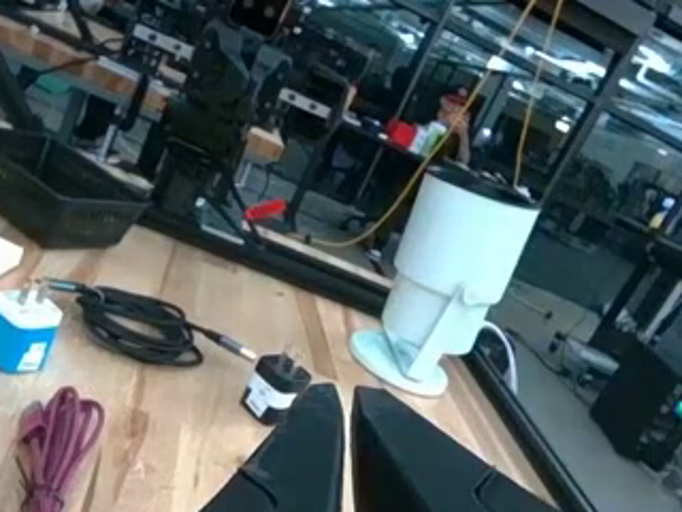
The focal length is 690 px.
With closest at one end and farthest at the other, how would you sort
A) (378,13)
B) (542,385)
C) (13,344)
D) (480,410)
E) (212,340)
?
(13,344)
(212,340)
(480,410)
(542,385)
(378,13)

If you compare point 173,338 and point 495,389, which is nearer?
point 173,338

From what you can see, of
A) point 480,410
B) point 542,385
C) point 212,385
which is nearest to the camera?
point 212,385

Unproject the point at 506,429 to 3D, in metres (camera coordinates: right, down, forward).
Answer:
(0.155, 0.165, 0.658)

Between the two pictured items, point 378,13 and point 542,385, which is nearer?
point 542,385

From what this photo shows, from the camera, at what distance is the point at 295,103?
0.60 m

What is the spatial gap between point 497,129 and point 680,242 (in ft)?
4.60

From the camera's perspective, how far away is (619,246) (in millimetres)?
4978

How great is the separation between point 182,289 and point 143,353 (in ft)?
0.51

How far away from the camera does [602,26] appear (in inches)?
190.28

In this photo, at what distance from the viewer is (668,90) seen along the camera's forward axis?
491.6 cm

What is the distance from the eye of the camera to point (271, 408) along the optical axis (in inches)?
18.35

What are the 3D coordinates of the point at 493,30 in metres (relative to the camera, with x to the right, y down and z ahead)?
(1.008, -1.495, 4.818)

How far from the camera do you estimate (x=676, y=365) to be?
3393 mm

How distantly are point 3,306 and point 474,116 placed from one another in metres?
4.75

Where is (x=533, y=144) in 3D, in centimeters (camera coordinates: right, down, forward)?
(133.4, -77.2, 500.0)

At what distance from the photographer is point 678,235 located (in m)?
4.39

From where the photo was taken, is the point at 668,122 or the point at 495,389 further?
the point at 668,122

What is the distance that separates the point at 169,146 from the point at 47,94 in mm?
1536

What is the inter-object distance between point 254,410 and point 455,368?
0.34 metres

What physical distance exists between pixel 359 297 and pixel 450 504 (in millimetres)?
730

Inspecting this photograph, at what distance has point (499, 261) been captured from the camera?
0.62 m

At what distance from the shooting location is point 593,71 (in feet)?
16.07
